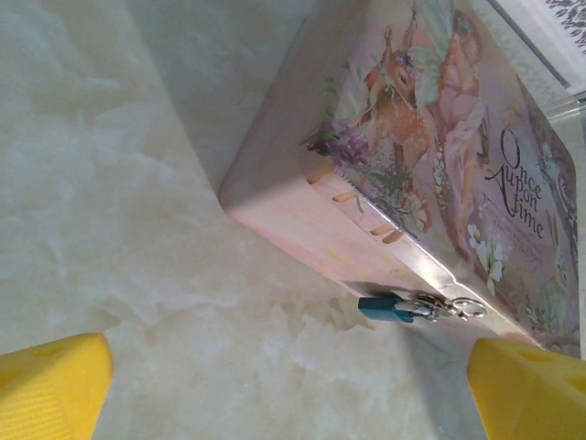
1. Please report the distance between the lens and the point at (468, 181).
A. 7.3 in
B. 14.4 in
A
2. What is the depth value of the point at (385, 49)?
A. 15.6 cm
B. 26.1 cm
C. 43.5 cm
A
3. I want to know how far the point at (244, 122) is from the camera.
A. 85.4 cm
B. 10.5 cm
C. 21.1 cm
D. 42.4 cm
C
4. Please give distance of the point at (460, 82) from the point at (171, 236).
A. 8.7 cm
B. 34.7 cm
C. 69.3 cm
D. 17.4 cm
D
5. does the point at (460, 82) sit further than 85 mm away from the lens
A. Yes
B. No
A
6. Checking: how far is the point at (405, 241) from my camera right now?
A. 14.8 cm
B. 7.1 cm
A
